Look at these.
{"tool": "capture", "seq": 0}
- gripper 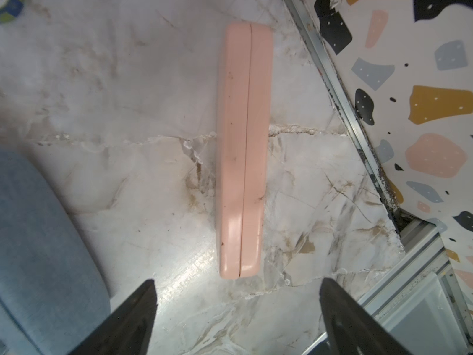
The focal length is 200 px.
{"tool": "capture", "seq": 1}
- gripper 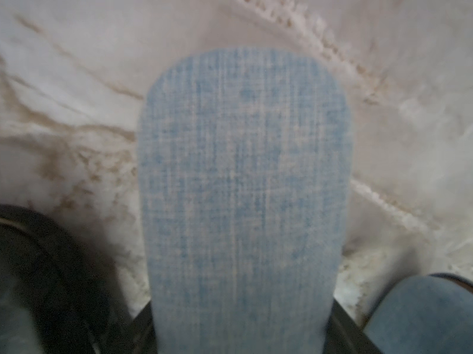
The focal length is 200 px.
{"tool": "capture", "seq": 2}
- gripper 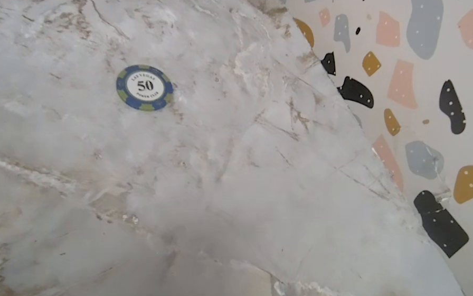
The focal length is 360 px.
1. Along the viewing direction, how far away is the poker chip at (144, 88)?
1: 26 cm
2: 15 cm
1
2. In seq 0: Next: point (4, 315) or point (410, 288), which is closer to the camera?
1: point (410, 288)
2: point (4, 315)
2
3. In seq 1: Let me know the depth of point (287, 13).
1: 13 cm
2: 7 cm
2
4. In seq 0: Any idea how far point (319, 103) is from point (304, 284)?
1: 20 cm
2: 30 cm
1
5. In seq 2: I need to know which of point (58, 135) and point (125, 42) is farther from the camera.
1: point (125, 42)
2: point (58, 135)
1
